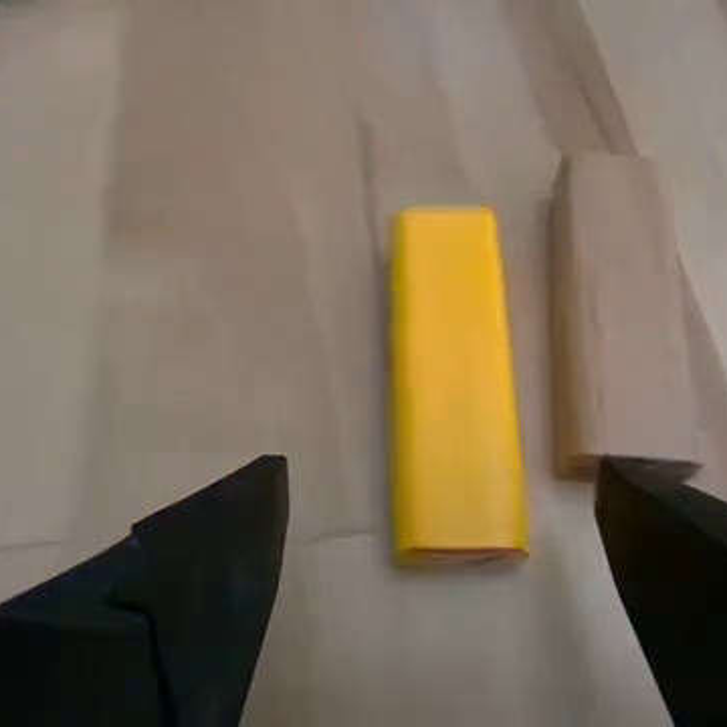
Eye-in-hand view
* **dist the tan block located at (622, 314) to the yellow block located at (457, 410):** 4 cm.
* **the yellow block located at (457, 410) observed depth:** 12 cm.
